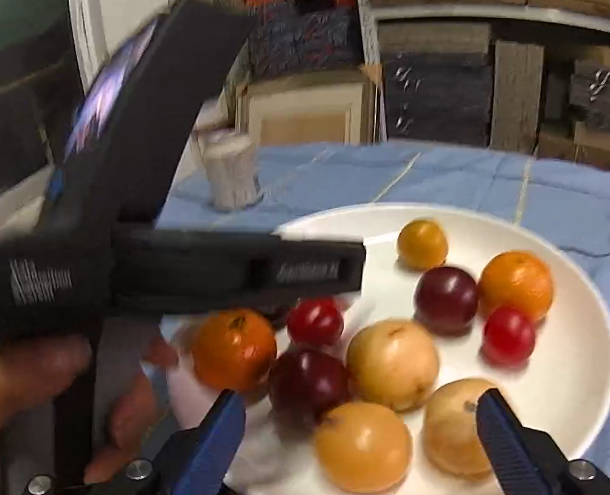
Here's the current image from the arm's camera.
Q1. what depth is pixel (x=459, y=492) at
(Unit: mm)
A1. 120 mm

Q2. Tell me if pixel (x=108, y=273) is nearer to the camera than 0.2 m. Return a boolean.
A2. true

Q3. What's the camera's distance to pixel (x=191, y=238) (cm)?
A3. 9.2 cm

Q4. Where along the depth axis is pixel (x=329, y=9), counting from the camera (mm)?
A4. 1421 mm

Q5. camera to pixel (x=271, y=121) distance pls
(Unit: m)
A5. 1.481 m

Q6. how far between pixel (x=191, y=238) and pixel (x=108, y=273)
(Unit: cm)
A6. 2.3 cm

